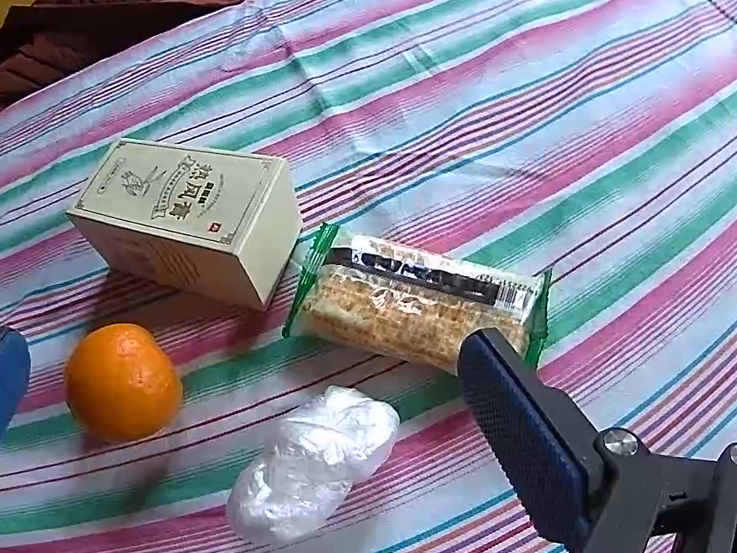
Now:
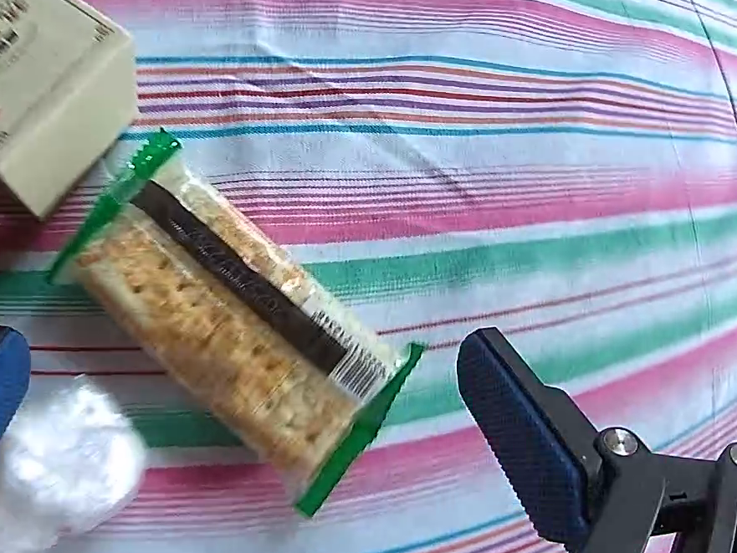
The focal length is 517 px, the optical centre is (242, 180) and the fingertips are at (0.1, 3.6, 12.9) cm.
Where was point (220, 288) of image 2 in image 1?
[402, 285]
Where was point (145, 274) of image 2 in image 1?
[351, 297]
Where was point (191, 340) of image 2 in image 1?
[396, 322]
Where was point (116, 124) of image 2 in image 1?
[292, 228]
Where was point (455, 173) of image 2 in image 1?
[524, 166]
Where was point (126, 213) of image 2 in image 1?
[323, 272]
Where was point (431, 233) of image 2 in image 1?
[526, 209]
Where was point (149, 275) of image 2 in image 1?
[353, 296]
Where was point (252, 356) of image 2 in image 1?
[439, 315]
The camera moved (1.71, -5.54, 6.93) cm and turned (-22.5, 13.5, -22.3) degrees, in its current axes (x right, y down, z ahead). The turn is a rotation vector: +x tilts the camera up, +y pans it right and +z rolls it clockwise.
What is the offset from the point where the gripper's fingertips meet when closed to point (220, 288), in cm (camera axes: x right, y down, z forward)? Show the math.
Match in image 1: (402, 285)
Lens distortion: small
Without the rotation = (402, 285) rotated by (22.5, -13.5, 22.3) degrees = (265, 111)
Parallax in y = 111 - 288 = -177 px
Pixels from centre = 111 - 180 = -69 px
Depth = (focal length × move down - pixels from centre × move ahead) / parallax = (517 × (-5.54) - (-69) × 6.93) / (-177) = (-2864.18 - (-478.17)) / (-177) = -2386.01 / (-177) = 13.5 cm
Right of the camera = (x - centre x) × depth / focal length = (220 - 242) × 13.5 / 517 = -0.6 cm
Down from the camera = (y - centre y) × depth / focal length = (288 - 180) × 13.5 / 517 = 2.8 cm
From the fingertips = (right, down, depth) - fingertips = (-0.6, 2.8, 13.5) - (0.1, 3.6, 12.9) = (-0.7, -0.8, 0.6) cm
Would closing now pinch that exact spot? maybe
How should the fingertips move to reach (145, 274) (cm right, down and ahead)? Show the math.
Match in image 1: (351, 297)
Lens distortion: small
Without the rotation = (351, 297) rotated by (22.5, -13.5, 22.3) degrees = (217, 103)
Parallax in y = 103 - 274 = -171 px
Pixels from centre = 103 - 180 = -77 px
Depth = (focal length × move down - pixels from centre × move ahead) / parallax = (517 × (-5.54) - (-77) × 6.93) / (-171) = (-2864.18 - (-533.61)) / (-171) = -2330.57 / (-171) = 13.6 cm
Right of the camera = (x - centre x) × depth / focal length = (145 - 242) × 13.6 / 517 = -2.6 cm
Down from the camera = (y - centre y) × depth / focal length = (274 - 180) × 13.6 / 517 = 2.5 cm
From the fingertips = (right, down, depth) - fingertips = (-2.6, 2.5, 13.6) - (0.1, 3.6, 12.9) = (-2.7, -1.1, 0.7) cm
Would closing now pinch that exact spot? maybe
